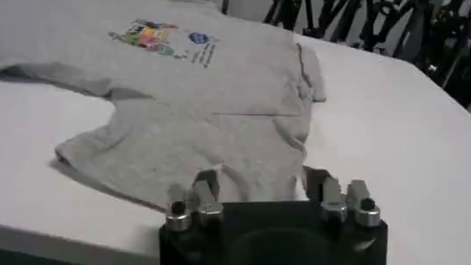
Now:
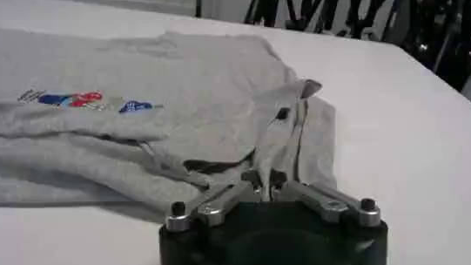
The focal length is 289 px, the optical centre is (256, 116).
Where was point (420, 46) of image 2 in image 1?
[430, 66]
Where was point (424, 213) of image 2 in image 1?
[432, 206]
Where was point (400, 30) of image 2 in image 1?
[412, 49]
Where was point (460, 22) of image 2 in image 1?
[469, 47]
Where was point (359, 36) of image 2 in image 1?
[371, 50]
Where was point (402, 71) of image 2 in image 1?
[415, 86]
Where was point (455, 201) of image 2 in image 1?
[459, 200]
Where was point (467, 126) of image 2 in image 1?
out of view
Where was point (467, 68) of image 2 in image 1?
out of view
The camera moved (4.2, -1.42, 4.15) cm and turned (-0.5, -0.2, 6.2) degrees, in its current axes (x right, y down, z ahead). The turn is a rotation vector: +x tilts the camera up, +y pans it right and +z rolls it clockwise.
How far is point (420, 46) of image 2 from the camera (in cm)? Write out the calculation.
In image 1: (430, 66)
Lens distortion: small
Without the rotation = (430, 66) rotated by (0.5, 0.2, -6.2) degrees = (425, 45)
Shift in x = 425 - 420 = 5 px, too small to triangulate
Depth ~ 110.5 cm
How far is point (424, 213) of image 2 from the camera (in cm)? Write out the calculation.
In image 1: (432, 206)
Lens distortion: small
Without the rotation = (432, 206) rotated by (0.5, 0.2, -6.2) degrees = (442, 184)
Shift in y = 184 - 213 = -29 px
Pixels from centre = 184 - 116 = 68 px
Depth = (focal length * move down - pixels from centre * move ahead) / shift = (289 * (-1.42) - 68 * 4.15) / (-29) = (-410.38 - 282.2) / (-29) = -692.58 / (-29) = 23.9 cm
